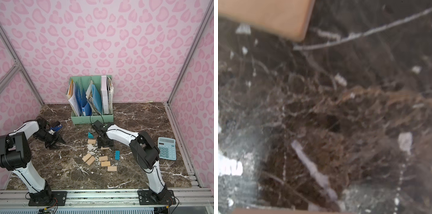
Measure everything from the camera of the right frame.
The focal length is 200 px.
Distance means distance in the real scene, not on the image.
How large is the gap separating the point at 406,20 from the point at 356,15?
2.2 cm

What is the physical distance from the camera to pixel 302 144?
4.31 inches

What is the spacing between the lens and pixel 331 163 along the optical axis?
4.45 inches

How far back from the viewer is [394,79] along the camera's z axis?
0.347 ft

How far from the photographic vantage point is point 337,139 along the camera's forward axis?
4.34 inches

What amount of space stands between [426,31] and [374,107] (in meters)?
0.037

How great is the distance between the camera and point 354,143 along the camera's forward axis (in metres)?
0.112

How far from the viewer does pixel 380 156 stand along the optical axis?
4.51 inches

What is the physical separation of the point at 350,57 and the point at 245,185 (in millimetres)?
89

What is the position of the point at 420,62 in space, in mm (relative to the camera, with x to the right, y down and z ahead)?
(43, -18, 105)

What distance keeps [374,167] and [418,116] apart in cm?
3.3

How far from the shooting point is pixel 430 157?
117 millimetres

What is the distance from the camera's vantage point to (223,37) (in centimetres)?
9.5

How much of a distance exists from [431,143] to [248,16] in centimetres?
10.4

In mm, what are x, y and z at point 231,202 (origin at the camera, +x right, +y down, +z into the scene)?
(-58, 56, 115)

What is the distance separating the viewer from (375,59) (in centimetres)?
10.3

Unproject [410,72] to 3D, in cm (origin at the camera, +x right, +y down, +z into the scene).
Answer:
(3.9, -1.5, 10.5)

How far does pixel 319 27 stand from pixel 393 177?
84 mm
